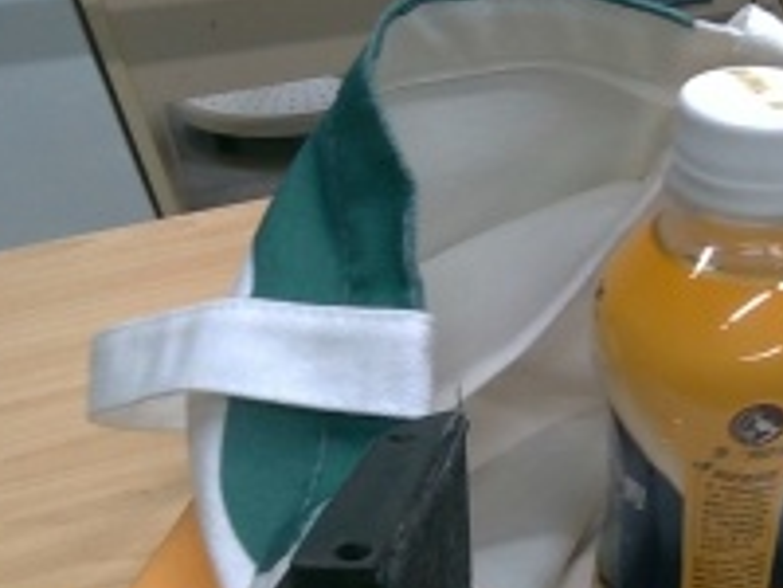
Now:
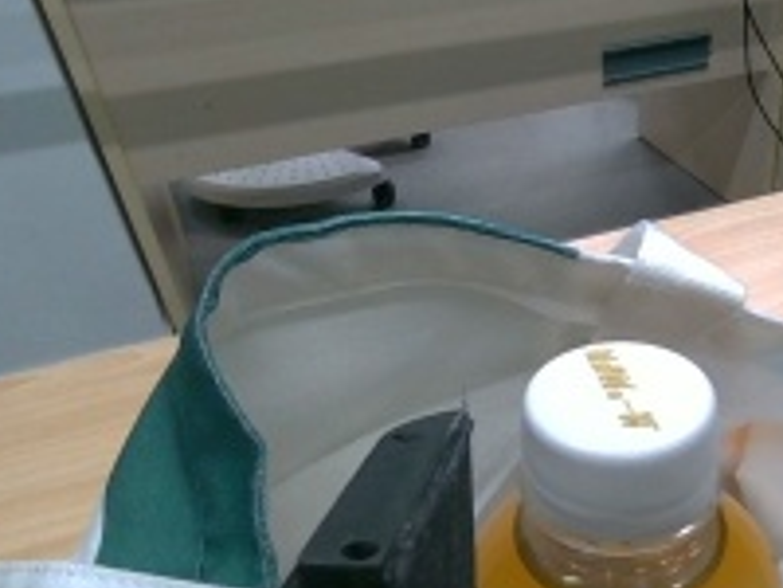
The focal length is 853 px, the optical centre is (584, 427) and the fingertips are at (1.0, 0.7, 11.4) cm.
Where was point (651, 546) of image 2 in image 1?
[779, 223]
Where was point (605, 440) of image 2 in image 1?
[755, 119]
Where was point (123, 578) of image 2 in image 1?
[281, 308]
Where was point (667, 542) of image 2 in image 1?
out of view
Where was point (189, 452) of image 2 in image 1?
[336, 207]
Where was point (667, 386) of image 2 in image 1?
out of view
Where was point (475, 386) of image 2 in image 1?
[565, 195]
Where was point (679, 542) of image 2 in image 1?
out of view
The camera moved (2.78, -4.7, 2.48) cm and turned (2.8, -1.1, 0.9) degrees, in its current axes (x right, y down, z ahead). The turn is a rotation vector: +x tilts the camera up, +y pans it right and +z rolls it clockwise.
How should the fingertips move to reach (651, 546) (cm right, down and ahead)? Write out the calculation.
Match in image 1: (779, 223)
Lens distortion: small
With the camera's turn undone = (779, 223) rotated by (-2.8, 1.1, -0.9) degrees = (791, 263)
Parallax in y = 263 − 546 = -283 px
Pixels from centre = 263 − 427 = -164 px
Depth = (focal length × move down − pixels from centre × move ahead) / parallax = (853 × (-4.7) − (-164) × 2.48) / (-283) = (-4009.1 − (-406.72)) / (-283) = -3602.38 / (-283) = 12.7 cm
Right of the camera = (x − centre x) × depth / focal length = (651 − 584) × 12.7 / 853 = 1.0 cm
Down from the camera = (y − centre y) × depth / focal length = (546 − 427) × 12.7 / 853 = 1.8 cm
Offset = (right, down, depth) − fingertips = (1.0, 1.8, 12.7) − (1.0, 0.7, 11.4) = (0.0, 1.1, 1.3) cm
Between the fingers? maybe
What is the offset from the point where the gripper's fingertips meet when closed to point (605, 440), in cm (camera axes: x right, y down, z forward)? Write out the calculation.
Match in image 1: (755, 119)
Lens distortion: small
With the camera's turn undone = (755, 119) rotated by (-2.8, 1.1, -0.9) degrees = (765, 162)
Parallax in y = 162 − 440 = -278 px
Pixels from centre = 162 − 427 = -265 px
Depth = (focal length × move down − pixels from centre × move ahead) / parallax = (853 × (-4.7) − (-265) × 2.48) / (-278) = (-4009.1 − (-657.2)) / (-278) = -3351.9 / (-278) = 12.1 cm
Right of the camera = (x − centre x) × depth / focal length = (605 − 584) × 12.1 / 853 = 0.3 cm
Down from the camera = (y − centre y) × depth / focal length = (440 − 427) × 12.1 / 853 = 0.2 cm
Offset = (right, down, depth) − fingertips = (0.3, 0.2, 12.1) − (1.0, 0.7, 11.4) = (-0.7, -0.5, 0.7) cm
Between the fingers? maybe
